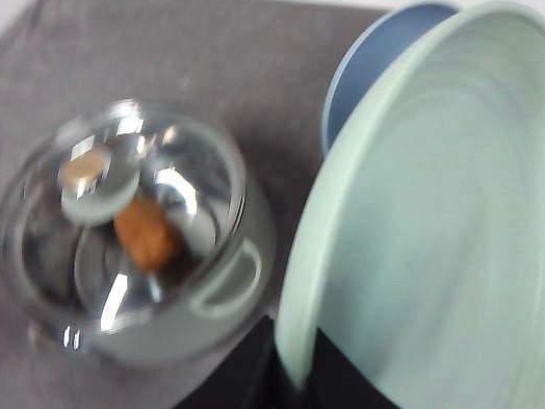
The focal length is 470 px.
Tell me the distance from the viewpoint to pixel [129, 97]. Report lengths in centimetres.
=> 70.5
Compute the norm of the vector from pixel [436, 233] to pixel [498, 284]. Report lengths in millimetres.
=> 54
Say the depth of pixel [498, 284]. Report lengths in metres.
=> 0.197
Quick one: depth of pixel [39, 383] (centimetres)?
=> 50.3
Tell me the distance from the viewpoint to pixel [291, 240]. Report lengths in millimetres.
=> 522
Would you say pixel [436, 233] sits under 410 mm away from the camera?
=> Yes
